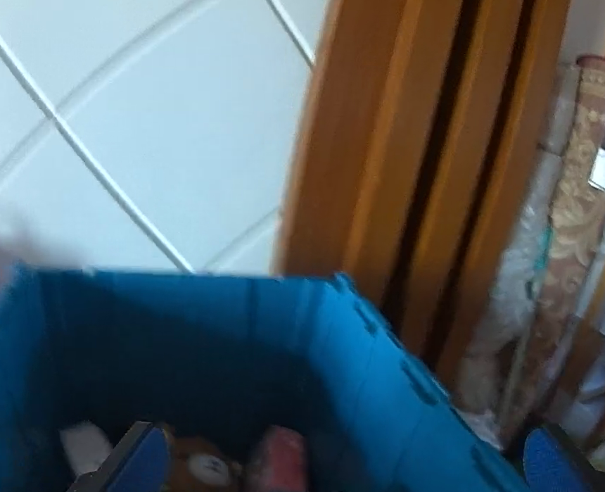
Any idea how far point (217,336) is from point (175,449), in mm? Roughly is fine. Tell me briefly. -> Approximately 148 millimeters.
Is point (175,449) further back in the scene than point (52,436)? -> yes
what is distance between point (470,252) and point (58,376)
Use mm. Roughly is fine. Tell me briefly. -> Estimated: 762 millimeters.
